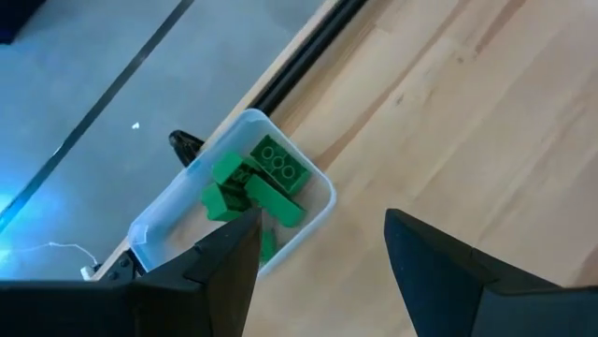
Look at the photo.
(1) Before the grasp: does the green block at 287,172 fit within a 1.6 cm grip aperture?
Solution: no
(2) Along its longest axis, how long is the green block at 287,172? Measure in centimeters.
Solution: 6.7 cm
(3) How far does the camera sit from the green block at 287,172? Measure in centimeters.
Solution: 31.9 cm
